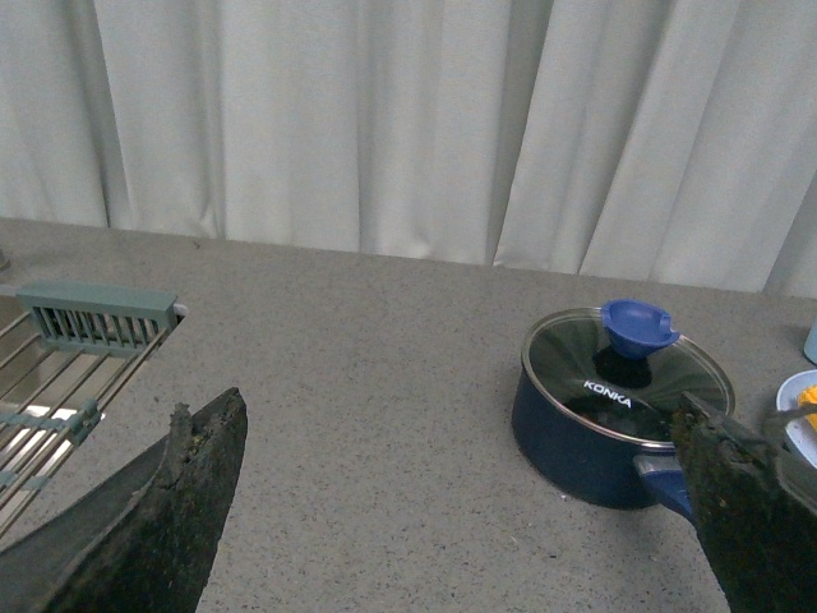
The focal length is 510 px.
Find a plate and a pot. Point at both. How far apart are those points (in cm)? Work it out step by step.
Plate: at (801, 434), depth ≈ 48.1 cm
Pot: at (608, 370), depth ≈ 40.4 cm
Offset across the image ≈ 22.6 cm
Depth offset = 48.1 − 40.4 = 7.7 cm
Distance = √(offset across the image² + depth offset²) = √(22.6² + 7.7²) = 23.9 cm
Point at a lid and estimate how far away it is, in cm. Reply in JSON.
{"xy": [622, 396], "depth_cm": 38.4}
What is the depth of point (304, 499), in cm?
39.7
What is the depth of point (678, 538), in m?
0.388
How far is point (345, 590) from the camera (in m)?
0.339
